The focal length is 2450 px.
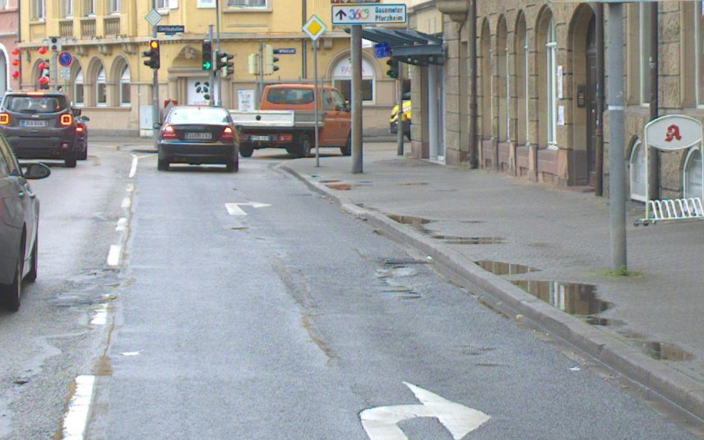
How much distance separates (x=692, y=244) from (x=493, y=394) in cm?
1055

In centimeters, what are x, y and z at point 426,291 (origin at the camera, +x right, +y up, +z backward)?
(64, -60, -2092)

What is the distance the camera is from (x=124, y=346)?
15009 mm

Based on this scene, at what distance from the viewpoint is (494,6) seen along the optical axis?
48015 millimetres

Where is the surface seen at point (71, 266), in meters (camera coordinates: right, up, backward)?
(-2.47, -0.41, -21.54)

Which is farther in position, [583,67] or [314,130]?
[314,130]

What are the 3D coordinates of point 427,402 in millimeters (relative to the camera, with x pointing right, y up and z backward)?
(394, -943, -12784)

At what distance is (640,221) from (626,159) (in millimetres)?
6675

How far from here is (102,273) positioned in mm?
20597

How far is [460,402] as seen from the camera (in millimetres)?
12902

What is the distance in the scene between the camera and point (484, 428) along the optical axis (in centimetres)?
1188

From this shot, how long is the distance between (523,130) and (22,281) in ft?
96.0

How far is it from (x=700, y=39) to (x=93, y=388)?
690 inches

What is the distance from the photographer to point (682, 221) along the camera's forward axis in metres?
26.8

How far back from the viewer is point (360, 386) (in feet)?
44.1

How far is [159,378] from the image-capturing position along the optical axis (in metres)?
13.5

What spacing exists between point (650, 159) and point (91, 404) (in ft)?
69.4

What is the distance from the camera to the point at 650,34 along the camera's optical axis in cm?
3273

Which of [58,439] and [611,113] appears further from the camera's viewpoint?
[611,113]

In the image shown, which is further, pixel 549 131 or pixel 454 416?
pixel 549 131

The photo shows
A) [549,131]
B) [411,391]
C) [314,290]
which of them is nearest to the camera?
[411,391]

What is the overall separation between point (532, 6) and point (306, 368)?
29.7 m

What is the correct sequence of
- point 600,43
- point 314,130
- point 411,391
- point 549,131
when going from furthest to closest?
point 314,130
point 549,131
point 600,43
point 411,391
